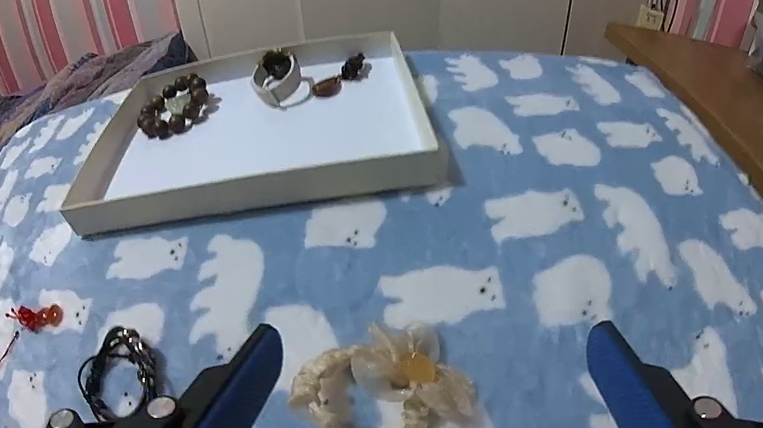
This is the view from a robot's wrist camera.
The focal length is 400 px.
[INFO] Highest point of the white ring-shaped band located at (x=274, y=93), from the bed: 1 inch
